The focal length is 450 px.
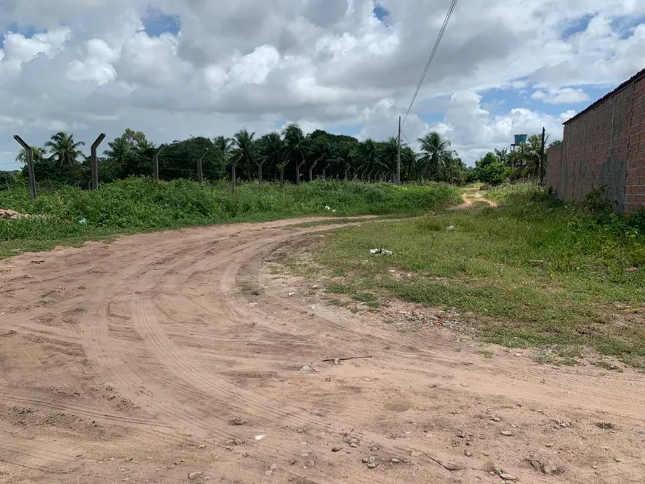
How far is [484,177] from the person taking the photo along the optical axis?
258 ft

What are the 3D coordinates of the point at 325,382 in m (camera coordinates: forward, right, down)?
(3.62, 0.02, 1.12)

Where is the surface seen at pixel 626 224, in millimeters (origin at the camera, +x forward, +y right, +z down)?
(9633, 6488, -363)

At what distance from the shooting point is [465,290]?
236 inches

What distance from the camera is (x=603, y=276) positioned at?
22.6 ft

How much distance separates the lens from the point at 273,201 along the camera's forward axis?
1947 centimetres

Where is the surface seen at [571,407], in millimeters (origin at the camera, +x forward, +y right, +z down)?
(3207, 1771, 1173)

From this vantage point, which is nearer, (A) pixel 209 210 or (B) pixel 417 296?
(B) pixel 417 296

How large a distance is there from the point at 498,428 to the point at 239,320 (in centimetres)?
313

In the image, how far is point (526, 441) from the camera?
9.05 feet

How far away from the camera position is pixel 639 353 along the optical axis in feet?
13.6

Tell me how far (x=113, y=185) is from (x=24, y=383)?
13290mm

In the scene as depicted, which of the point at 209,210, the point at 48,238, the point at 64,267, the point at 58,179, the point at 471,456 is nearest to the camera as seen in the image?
the point at 471,456

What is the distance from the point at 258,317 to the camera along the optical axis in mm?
5324

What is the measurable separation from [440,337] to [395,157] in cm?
5700

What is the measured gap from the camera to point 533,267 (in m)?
7.45

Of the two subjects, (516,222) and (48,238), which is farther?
(516,222)

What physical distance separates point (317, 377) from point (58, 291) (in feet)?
14.1

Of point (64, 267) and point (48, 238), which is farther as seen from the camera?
point (48, 238)

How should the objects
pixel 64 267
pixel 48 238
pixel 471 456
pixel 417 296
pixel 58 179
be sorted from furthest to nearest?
pixel 58 179 > pixel 48 238 > pixel 64 267 > pixel 417 296 > pixel 471 456

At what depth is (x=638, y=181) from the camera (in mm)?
10219

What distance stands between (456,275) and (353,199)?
17.6 meters

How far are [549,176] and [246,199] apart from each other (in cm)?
1581
